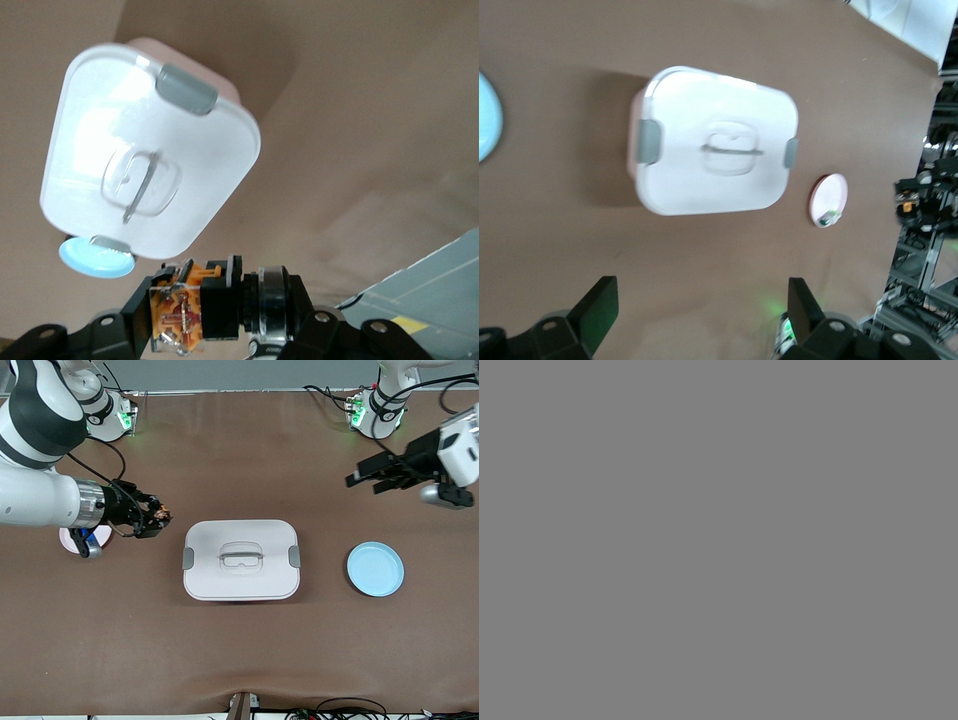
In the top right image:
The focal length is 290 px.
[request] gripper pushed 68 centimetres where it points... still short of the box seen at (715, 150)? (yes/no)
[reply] No
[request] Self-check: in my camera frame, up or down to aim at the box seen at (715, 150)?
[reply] Up
